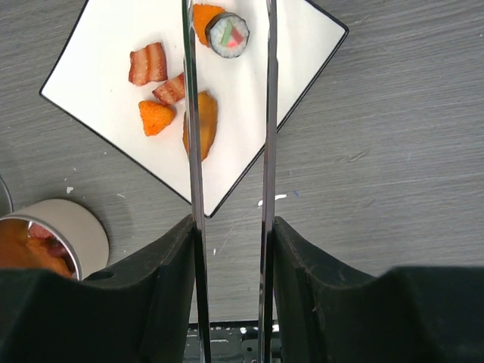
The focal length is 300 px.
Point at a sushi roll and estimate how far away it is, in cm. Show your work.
Location: (228, 33)
Edges: (209, 22), (245, 46)
Span in pixels = √((245 − 209)² + (46 − 22)²) = 43 px
Real span ≈ 3.6 cm
Depth = focal length × real span / span in pixels = 300 × 3.6 / 43 = 25.1 cm
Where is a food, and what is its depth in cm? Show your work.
Location: (148, 60)
Edges: (130, 68), (166, 60)
Span in pixels = √((166 − 130)² + (68 − 60)²) = 37 px
Real span ≈ 3.4 cm
Depth = focal length × real span / span in pixels = 300 × 3.4 / 37 = 27.6 cm
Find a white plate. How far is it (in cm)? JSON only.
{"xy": [86, 85], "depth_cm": 29.2}
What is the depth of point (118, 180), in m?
0.333
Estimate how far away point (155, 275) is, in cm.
7.4
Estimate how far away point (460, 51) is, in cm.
25.6
